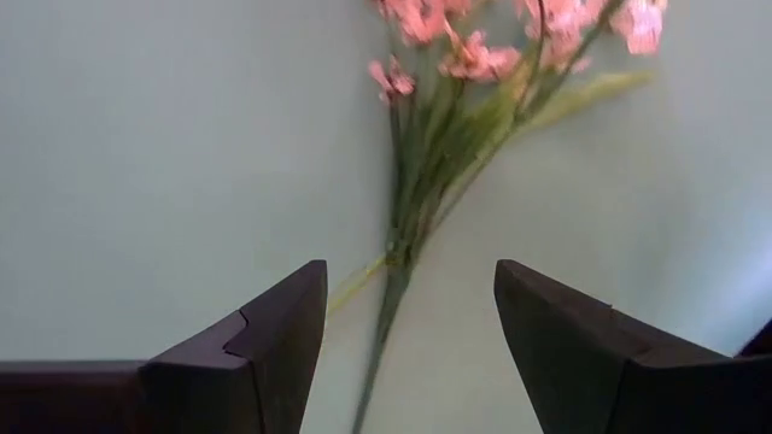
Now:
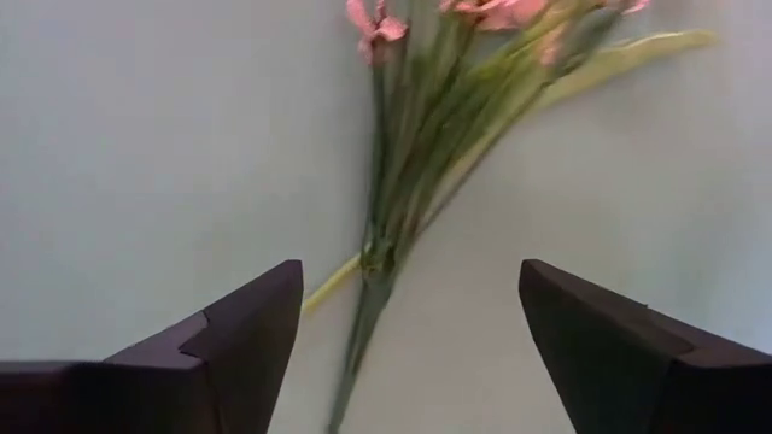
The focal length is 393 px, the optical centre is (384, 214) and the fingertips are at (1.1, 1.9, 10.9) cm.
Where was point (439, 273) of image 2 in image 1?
[446, 266]
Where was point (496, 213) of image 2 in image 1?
[488, 219]
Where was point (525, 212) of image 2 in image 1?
[511, 218]
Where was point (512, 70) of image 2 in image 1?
[494, 111]
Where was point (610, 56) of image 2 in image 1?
[570, 97]
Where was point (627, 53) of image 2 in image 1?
[584, 94]
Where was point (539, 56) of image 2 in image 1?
[514, 100]
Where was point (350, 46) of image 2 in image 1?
[371, 95]
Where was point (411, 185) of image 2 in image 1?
[422, 198]
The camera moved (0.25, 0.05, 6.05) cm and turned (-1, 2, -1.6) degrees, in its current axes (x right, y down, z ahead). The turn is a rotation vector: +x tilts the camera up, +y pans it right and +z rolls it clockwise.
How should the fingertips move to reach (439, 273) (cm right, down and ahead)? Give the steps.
Match in image 1: (446, 266)
Lens distortion: small
Corrected for the turn = (446, 266) rotated by (1, -2, 1.6) degrees = (431, 260)
Disparity in y = 260 - 273 = -13 px
Pixels from centre = 260 - 214 = 46 px
Depth = (focal length * move down - pixels from centre * move ahead) / disparity = (393 * 0.05 - 46 * 6.05) / (-13) = (19.65 - 278.3) / (-13) = -258.65 / (-13) = 19.9 cm
Right of the camera = (x - centre x) * depth / focal length = (439 - 384) * 19.9 / 393 = 2.8 cm
Down from the camera = (y - centre y) * depth / focal length = (273 - 214) * 19.9 / 393 = 3.0 cm
From the fingertips = (right, down, depth) - fingertips = (2.8, 3.0, 19.9) - (1.1, 1.9, 10.9) = (1.7, 1.1, 9.0) cm
Between the fingers? no
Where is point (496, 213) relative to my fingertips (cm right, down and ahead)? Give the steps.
Match in image 1: (488, 219)
Lens distortion: small
Corrected for the turn = (488, 219) rotated by (1, -2, 1.6) degrees = (473, 215)
Disparity in x = 473 - 496 = -23 px
Pixels from centre = 473 - 384 = 89 px
Depth = (focal length * move right - pixels from centre * move ahead) / disparity = (393 * 0.25 - 89 * 6.05) / (-23) = (98.25 - 538.45) / (-23) = -440.2 / (-23) = 19.1 cm
Right of the camera = (x - centre x) * depth / focal length = (496 - 384) * 19.1 / 393 = 5.4 cm
Down from the camera = (y - centre y) * depth / focal length = (213 - 214) * 19.1 / 393 = 0.0 cm
From the fingertips = (right, down, depth) - fingertips = (5.4, 0.0, 19.1) - (1.1, 1.9, 10.9) = (4.3, -1.9, 8.2) cm
Between the fingers? no
